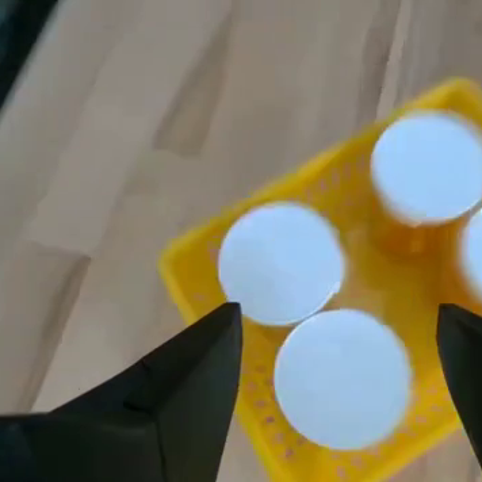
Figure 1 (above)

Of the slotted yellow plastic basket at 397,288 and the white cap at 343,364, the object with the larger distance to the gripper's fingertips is the slotted yellow plastic basket.
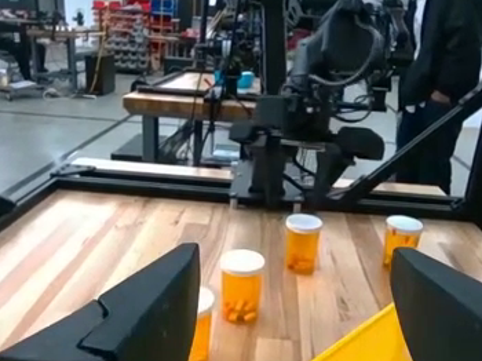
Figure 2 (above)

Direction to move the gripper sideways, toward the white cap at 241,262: left.
